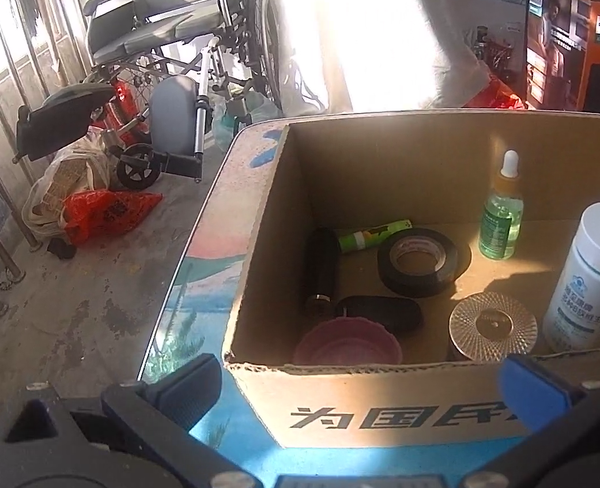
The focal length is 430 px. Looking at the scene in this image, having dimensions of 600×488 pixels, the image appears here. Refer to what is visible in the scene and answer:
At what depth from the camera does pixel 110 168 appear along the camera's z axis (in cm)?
142.5

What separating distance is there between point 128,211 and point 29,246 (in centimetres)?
48.6

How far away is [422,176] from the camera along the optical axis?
0.359 meters

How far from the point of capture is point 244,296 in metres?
0.212

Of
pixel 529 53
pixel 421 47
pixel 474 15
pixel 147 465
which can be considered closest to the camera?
pixel 147 465

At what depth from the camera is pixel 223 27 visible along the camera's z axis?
1.184 m

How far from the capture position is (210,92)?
114.6 cm

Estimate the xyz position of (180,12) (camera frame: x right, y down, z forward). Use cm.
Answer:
(-47.5, -85.8, 140.4)

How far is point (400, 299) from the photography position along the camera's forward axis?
1.054 feet

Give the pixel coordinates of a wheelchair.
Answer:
[184, 8]

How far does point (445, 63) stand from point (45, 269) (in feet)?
4.769

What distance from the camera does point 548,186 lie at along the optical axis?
1.129ft

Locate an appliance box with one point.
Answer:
[599,55]

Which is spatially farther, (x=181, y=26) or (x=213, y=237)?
(x=181, y=26)

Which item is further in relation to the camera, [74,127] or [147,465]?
[74,127]

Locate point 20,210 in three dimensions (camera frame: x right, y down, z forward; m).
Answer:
(-1.036, -0.128, 1.333)

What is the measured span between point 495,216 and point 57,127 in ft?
3.288

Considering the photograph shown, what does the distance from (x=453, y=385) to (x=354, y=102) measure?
127.1 centimetres

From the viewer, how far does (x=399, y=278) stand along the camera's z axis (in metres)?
0.333
